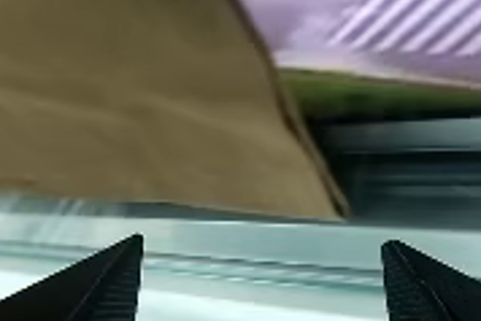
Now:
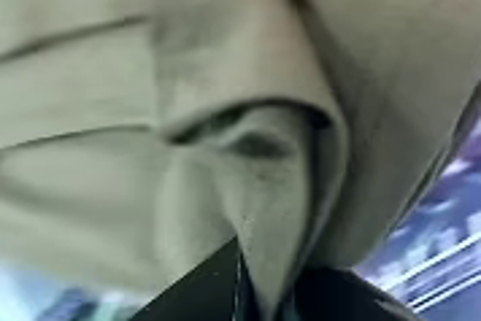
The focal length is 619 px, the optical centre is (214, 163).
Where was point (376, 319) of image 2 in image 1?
on the gripper
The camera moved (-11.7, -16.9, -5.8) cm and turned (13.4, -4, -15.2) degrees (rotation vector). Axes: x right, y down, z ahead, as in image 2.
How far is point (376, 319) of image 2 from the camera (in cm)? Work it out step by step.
In image 1: it moves with the camera, so can't triangulate
Estimated depth ≈ 11.3 cm
